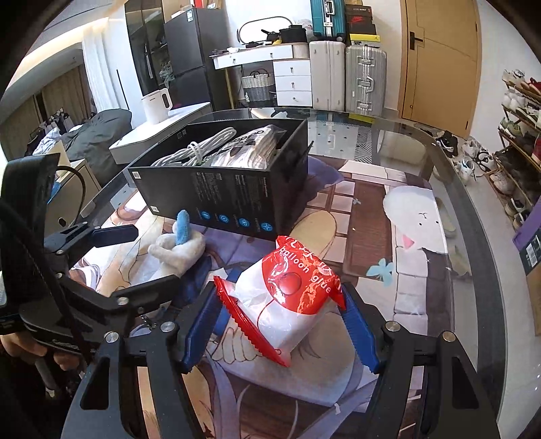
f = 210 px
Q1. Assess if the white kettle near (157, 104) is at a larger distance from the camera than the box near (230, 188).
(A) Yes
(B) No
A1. A

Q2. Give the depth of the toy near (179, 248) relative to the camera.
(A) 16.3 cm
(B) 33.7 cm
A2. A

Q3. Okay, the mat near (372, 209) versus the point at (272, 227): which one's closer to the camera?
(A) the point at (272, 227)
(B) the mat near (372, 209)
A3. A

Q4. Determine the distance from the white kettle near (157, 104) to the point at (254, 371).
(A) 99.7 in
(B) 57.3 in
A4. B

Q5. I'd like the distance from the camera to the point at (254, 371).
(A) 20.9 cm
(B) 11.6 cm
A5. B

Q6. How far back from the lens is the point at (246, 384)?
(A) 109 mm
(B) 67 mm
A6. A

